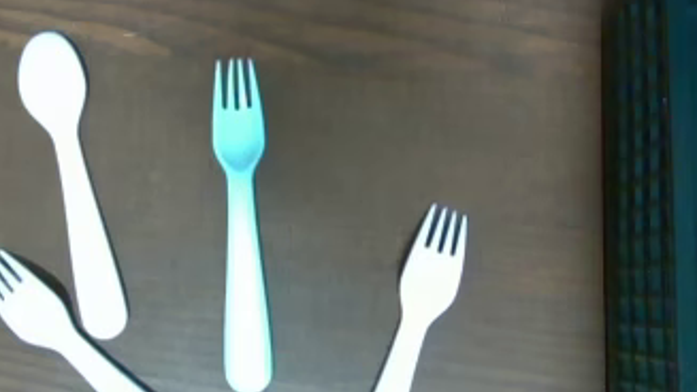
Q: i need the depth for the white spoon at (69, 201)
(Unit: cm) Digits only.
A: 32.9
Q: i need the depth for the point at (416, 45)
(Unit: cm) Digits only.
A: 36.0
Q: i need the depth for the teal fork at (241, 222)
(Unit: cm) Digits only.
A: 33.5
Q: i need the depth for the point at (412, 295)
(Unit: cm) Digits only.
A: 33.7
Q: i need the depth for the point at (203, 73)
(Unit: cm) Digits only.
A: 34.6
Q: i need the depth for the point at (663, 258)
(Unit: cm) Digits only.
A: 28.7
